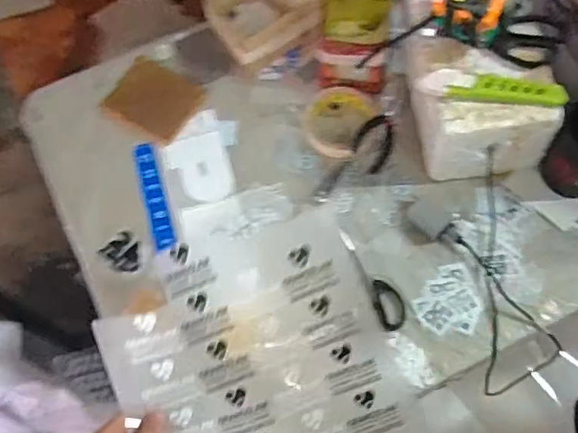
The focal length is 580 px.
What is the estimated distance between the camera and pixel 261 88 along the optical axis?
0.843 metres

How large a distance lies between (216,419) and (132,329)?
0.445 feet

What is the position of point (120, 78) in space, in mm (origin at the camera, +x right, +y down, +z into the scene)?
(-221, -175, 844)

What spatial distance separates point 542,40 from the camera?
694 millimetres

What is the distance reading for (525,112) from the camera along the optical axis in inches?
25.84

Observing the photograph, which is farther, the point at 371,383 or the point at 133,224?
the point at 133,224

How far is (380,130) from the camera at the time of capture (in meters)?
0.776

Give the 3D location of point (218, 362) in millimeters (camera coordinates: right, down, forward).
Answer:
(-77, 165, 641)

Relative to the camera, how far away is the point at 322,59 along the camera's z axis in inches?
31.38

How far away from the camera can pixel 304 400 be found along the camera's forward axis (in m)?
0.617

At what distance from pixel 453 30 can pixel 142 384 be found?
20.46 inches

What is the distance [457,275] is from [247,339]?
263 millimetres

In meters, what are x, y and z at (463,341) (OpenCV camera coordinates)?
(0.204, 0.147, 0.652)

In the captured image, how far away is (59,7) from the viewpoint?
6.559 feet

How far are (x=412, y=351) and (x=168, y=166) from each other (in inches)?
15.72

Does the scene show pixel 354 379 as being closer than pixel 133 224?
Yes

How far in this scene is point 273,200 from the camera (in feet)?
2.515

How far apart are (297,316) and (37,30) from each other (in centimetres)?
168.1

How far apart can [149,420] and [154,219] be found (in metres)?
0.266

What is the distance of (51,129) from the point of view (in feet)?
2.669
